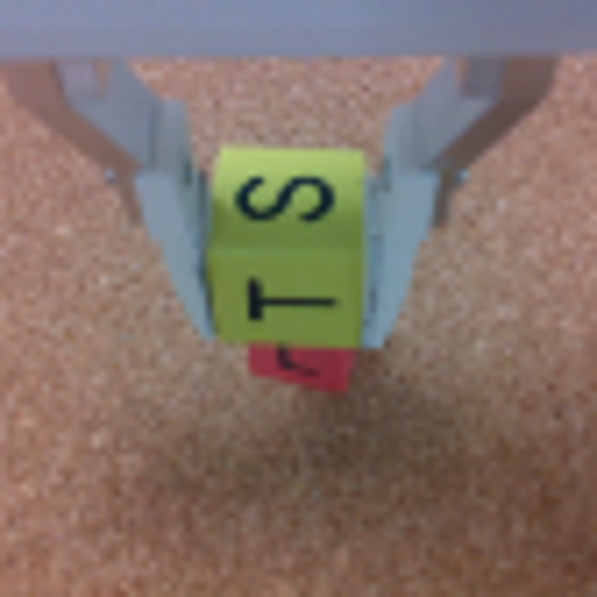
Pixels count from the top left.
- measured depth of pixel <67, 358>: 25.8 centimeters
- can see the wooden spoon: false
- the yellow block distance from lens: 16.3 centimeters
